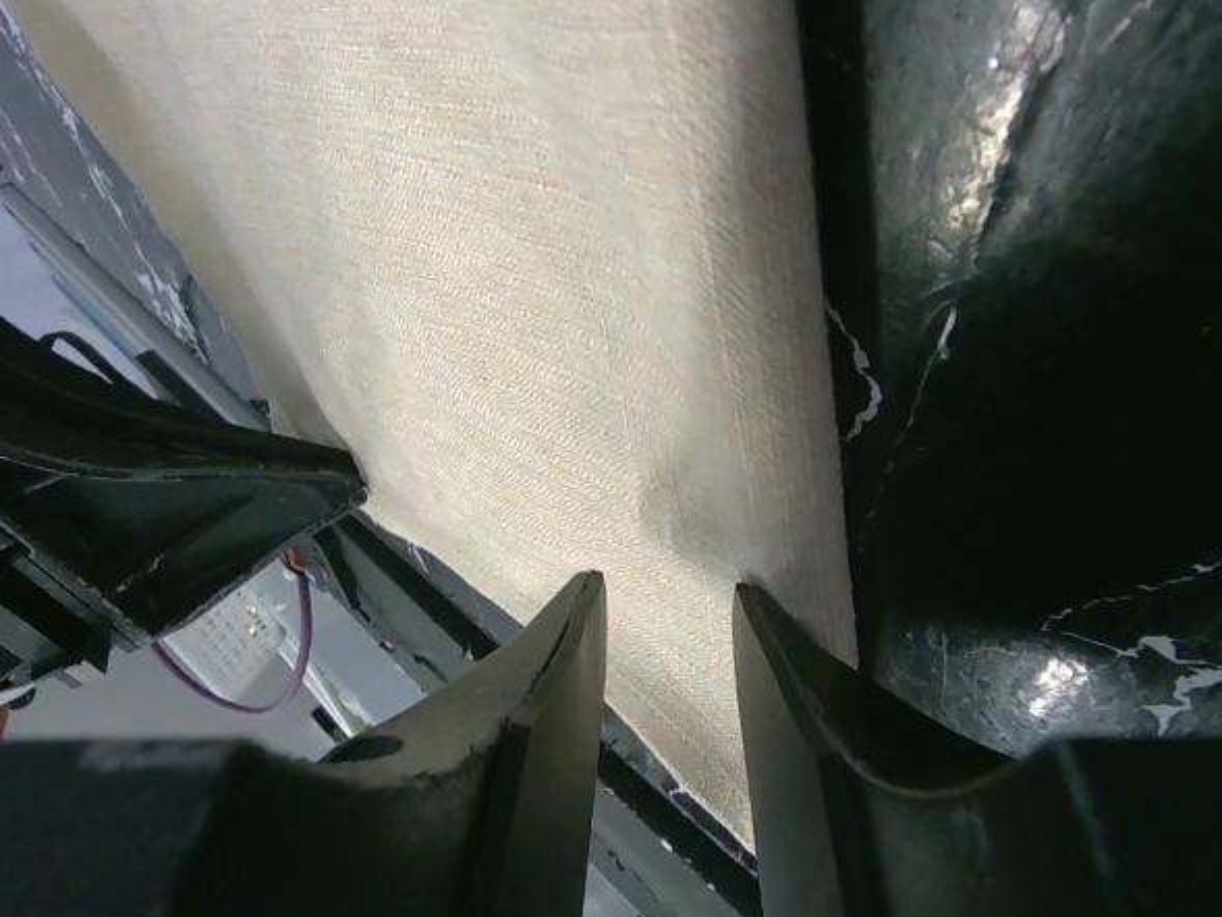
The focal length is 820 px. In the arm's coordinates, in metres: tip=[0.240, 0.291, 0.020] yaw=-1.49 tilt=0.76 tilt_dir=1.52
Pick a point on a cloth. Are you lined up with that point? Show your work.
Cloth: pixel (494, 227)
Going straight down, the gripper lands at: (693, 569)
Error right in the image ~ -0.046 m
Error up in the image ~ 0.054 m
Image right, in the arm's axes = (cos(yaw), sin(yaw)) = (cos(-1.49), sin(-1.49)) = (0.081, -0.997)
Image up, in the arm's axes = (-sin(yaw), cos(yaw)) = (0.997, 0.081)
Move = error right * image right + error up * image up = -0.046 * (0.081, -0.997) + 0.054 * (0.997, 0.081) = (0.050, 0.050) m
New position = tip + move = (0.240, 0.291) + (0.050, 0.050) = (0.290, 0.341) m
Distance to move = sqrt(0.050**2 + 0.050**2) = 0.071 m
Lined up (within 0.02 m)? 0.071 >= 0.02, so no
